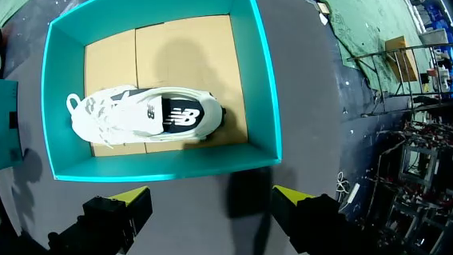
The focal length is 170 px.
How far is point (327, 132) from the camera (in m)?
0.357
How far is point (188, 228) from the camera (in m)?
0.356
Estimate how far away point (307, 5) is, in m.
0.326
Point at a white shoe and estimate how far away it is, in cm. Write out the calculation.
Pixel: (144, 117)
Opposite edges: (144, 88), (147, 142)
Apparent size = √((147 - 144)² + (142 - 88)²) = 54 px
Real size ≈ 7.9 cm
Distance from the camera = focal length × real size / apparent size = 170 × 7.9 / 54 = 24.9 cm
